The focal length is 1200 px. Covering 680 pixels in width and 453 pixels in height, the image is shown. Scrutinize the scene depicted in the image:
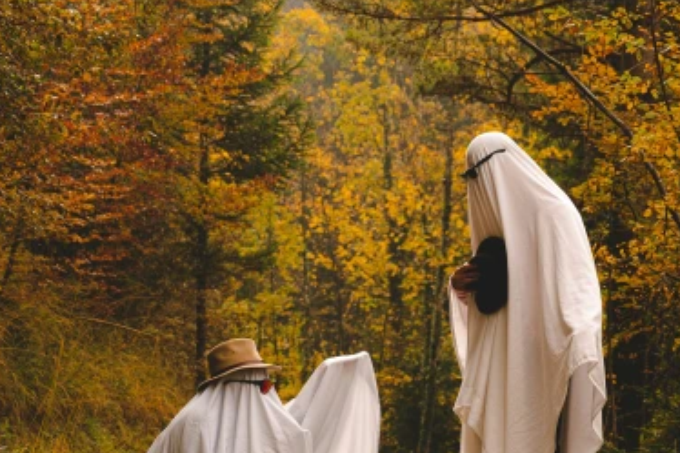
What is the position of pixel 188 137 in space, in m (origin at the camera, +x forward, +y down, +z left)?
(17.99, -1.31, 2.24)

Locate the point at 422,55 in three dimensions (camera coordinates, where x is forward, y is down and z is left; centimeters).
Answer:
(1632, -228, -112)

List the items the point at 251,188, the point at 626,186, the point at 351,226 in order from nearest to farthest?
the point at 626,186, the point at 251,188, the point at 351,226

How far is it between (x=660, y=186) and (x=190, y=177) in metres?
11.1

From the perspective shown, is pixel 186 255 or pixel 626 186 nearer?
pixel 626 186

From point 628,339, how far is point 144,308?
894 centimetres

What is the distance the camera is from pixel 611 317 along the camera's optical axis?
12.2 meters

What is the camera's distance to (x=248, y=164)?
21.6 meters

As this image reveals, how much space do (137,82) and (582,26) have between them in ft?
24.1

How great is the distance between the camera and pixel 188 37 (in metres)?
17.8

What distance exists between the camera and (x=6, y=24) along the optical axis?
339 inches

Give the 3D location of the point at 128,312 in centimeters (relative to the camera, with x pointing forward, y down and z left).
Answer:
(1846, 132, 325)

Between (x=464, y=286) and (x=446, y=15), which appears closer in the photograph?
(x=464, y=286)

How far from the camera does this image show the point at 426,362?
1116 inches

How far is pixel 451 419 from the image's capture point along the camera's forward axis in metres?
28.2

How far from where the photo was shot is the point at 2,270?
13.7 m

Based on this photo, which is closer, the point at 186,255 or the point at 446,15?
the point at 446,15

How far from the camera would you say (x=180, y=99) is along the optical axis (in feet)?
58.9

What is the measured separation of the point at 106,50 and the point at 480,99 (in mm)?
6508

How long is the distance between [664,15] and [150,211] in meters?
10.2

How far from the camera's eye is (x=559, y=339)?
655 cm

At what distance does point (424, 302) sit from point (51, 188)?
1962cm

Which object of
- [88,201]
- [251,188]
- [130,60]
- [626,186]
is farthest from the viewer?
[251,188]
